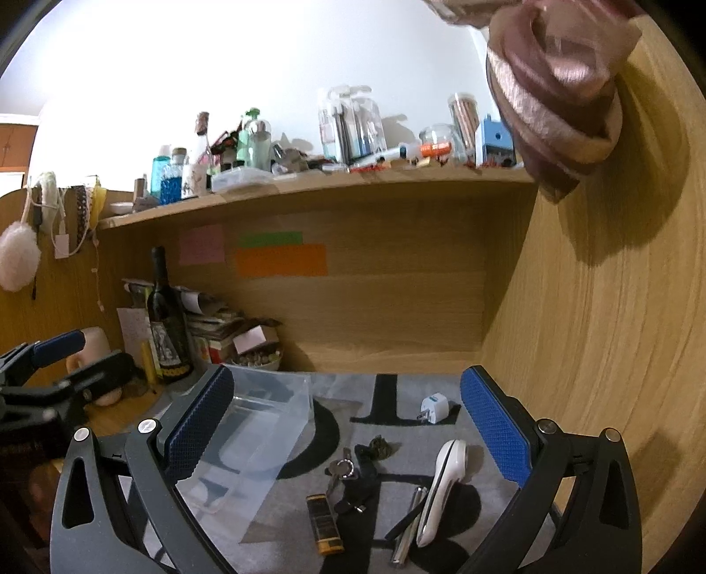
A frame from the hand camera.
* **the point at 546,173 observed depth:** 5.3 inches
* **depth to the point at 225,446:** 12.3 inches
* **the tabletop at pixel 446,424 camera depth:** 13.9 inches
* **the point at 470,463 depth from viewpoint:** 10.4 inches
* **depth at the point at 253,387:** 16.0 inches
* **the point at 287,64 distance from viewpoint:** 18.5 inches
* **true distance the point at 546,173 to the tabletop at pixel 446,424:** 13.9 inches
